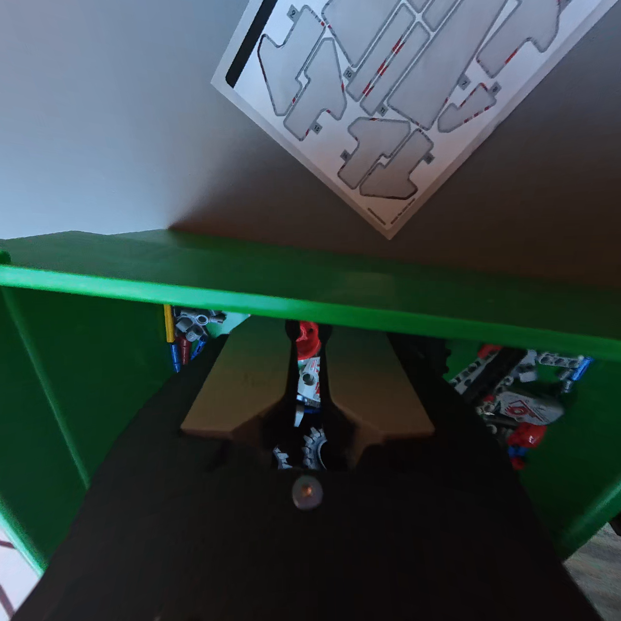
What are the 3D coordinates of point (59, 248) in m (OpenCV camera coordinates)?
(-0.072, -0.018, 0.074)

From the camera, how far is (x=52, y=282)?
5.3 centimetres

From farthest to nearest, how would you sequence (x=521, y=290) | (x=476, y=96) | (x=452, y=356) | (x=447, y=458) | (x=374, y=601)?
1. (x=452, y=356)
2. (x=476, y=96)
3. (x=521, y=290)
4. (x=447, y=458)
5. (x=374, y=601)

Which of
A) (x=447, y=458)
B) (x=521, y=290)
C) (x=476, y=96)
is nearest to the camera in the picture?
(x=447, y=458)

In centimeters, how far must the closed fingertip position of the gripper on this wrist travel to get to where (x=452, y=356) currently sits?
10.3

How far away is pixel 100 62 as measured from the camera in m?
0.117

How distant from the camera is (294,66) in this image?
0.113 metres

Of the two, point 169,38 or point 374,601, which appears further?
point 169,38

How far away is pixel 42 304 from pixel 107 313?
0.089 ft

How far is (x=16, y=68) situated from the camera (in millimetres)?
120

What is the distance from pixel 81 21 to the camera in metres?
0.111

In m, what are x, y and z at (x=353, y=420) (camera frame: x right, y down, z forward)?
(0.011, 0.029, 0.067)

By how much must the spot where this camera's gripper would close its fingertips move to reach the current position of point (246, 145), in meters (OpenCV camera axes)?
(-0.031, -0.066, -0.025)

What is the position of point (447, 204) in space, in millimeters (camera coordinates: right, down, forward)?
(70, -54, 133)

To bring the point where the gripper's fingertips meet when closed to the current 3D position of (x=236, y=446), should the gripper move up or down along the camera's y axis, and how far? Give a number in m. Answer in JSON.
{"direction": "down", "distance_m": 0.047}

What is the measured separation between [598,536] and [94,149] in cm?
235.7

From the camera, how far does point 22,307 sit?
8.7 centimetres

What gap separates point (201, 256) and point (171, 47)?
4.08 inches

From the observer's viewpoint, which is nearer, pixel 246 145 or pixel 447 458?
pixel 447 458

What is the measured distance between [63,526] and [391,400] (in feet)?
0.528

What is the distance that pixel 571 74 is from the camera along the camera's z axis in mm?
108

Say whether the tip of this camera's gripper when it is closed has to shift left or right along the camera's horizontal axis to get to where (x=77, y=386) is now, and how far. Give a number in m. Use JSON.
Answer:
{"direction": "left", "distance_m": 0.100}

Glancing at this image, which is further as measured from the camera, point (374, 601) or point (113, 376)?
point (113, 376)

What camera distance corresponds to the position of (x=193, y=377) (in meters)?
0.079

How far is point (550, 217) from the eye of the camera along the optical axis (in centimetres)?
13.2

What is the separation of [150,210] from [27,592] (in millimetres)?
673

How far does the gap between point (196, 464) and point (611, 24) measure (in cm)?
20.6
